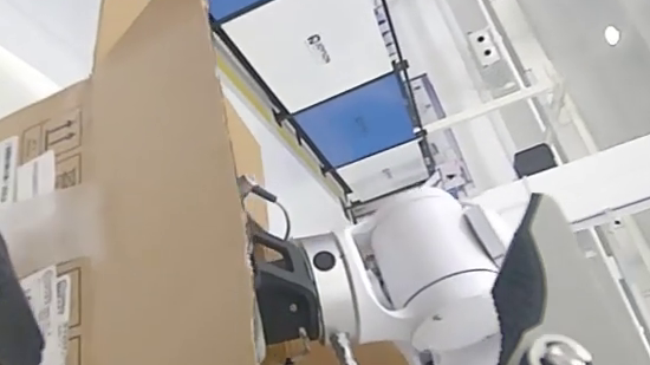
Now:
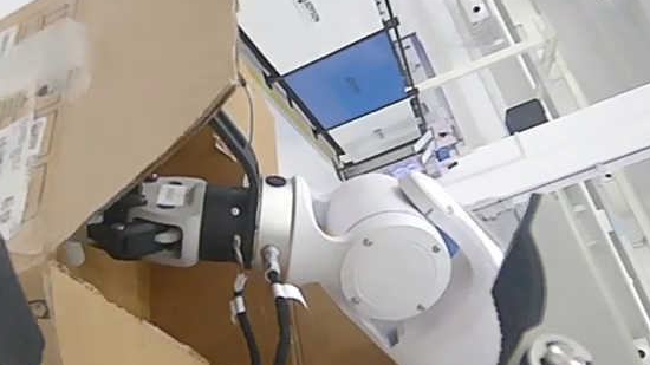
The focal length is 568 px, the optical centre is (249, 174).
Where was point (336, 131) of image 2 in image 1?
[344, 170]
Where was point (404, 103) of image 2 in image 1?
[413, 144]
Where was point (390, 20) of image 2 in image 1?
[400, 62]
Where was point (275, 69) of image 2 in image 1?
[285, 107]
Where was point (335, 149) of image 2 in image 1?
[342, 187]
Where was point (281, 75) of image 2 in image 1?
[291, 113]
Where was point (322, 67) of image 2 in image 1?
[331, 107]
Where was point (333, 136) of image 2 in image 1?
[341, 174]
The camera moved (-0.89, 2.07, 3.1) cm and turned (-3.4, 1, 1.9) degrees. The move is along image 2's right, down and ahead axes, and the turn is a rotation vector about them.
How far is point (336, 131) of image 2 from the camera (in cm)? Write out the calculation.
Match in image 1: (344, 170)
Lens distortion: small
With the camera's turn undone = (344, 170) rotated by (3.4, -1, -1.9) degrees = (333, 133)
Disparity in x = 333 − 336 = -3 px, too small to triangulate
Depth by eye ≈ 575.4 cm
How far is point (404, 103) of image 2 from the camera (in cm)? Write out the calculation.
Match in image 1: (413, 144)
Lens distortion: small
With the camera's turn undone = (413, 144) rotated by (3.4, -1, -1.9) degrees = (401, 105)
Disparity in x = 401 − 404 = -3 px, too small to triangulate
Depth by eye ≈ 554.5 cm
